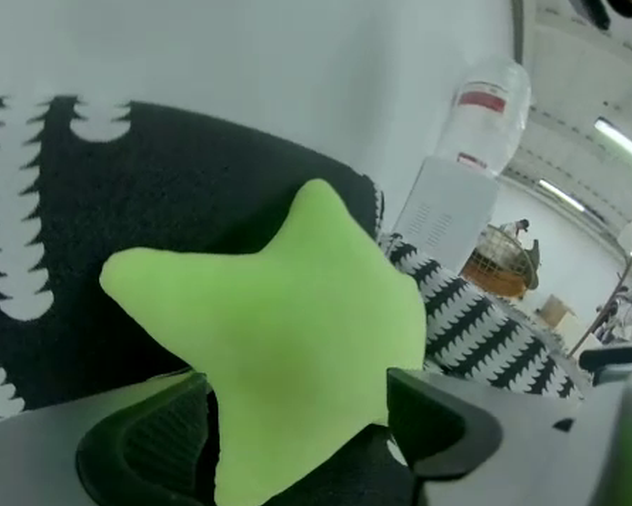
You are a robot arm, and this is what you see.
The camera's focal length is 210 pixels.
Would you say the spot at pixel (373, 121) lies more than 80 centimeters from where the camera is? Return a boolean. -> false
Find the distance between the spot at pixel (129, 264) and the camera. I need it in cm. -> 11 centimeters
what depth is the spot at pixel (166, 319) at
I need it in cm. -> 11 centimeters
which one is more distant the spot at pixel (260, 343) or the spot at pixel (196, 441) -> the spot at pixel (260, 343)
